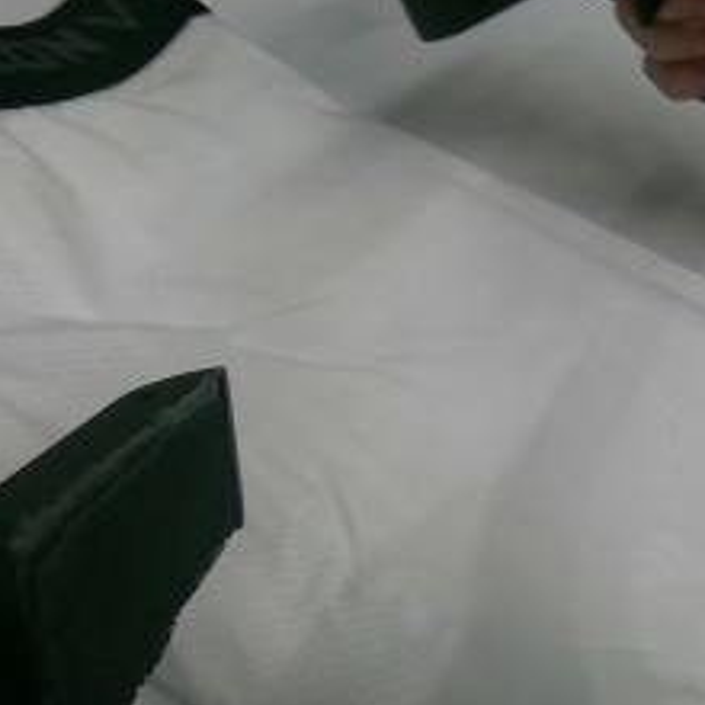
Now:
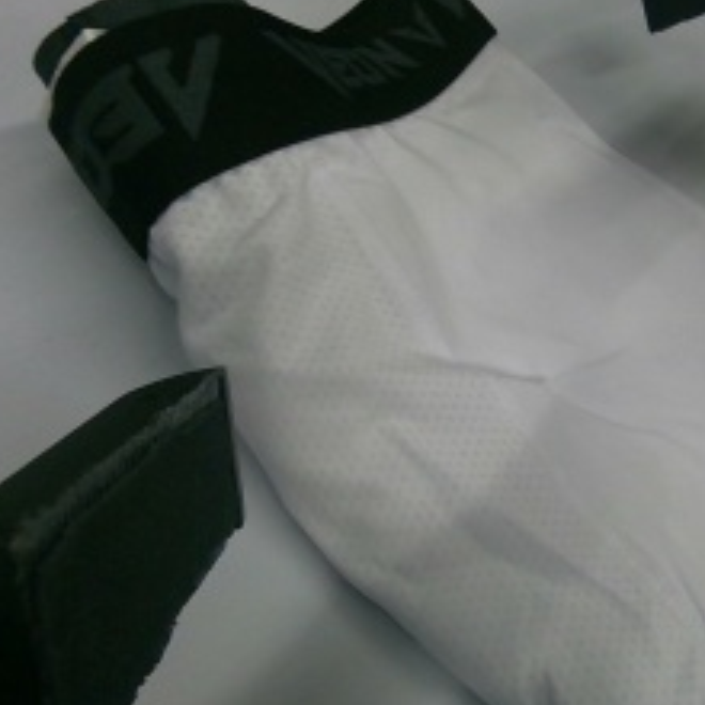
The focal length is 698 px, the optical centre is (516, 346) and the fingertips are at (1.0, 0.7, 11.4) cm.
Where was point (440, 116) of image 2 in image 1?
[131, 96]
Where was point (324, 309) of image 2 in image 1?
out of view
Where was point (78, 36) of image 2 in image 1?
out of view
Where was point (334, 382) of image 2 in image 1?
out of view
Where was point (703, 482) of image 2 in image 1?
[410, 410]
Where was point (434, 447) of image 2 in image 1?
[49, 403]
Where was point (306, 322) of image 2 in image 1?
out of view
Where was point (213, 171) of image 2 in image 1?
out of view
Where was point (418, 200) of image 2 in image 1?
[78, 174]
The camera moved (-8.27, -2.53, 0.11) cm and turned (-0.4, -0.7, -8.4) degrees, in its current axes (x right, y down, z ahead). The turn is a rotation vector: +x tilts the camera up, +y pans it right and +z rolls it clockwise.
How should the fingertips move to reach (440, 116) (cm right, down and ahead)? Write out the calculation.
Same point in image 1: (131, 96)
Lens distortion: small
Corrected for the turn = (131, 96) rotated by (0.4, 0.7, 8.4) degrees = (182, 39)
Disparity in x = 182 − 440 = -258 px
Pixels from centre = 182 − 516 = -334 px
Depth = (focal length × move right − pixels from centre × move ahead) ÷ disparity = (698 × (-8.27) − (-334) × 0.11) ÷ (-258) = (-5772.46 − (-36.74)) ÷ (-258) = -5735.72 ÷ (-258) = 22.2 cm
Right of the camera = (x − centre x) × depth ÷ focal length = (440 − 516) × 22.2 ÷ 698 = -2.4 cm
Down from the camera = (y − centre y) × depth ÷ focal length = (116 − 346) × 22.2 ÷ 698 = -7.3 cm
Offset = (right, down, depth) − fingertips = (-2.4, -7.3, 22.2) − (1.0, 0.7, 11.4) = (-3.4, -8.0, 10.8) cm
If I closed now, would that point be between the fingertips? no
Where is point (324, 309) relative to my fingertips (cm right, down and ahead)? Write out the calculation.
Same point in image 1: out of view, so can't triangulate
Depth by eye ≈ 14.8 cm
Right of the camera = (x − centre x) × depth ÷ focal length = (324 − 516) × 14.8 ÷ 698 = -4.1 cm
Down from the camera = (y − centre y) × depth ÷ focal length = (309 − 346) × 14.8 ÷ 698 = -0.8 cm
Offset = (right, down, depth) − fingertips = (-4.1, -0.8, 14.8) − (1.0, 0.7, 11.4) = (-5.1, -1.5, 3.4) cm
If I closed now, would that point be between the fingertips? no
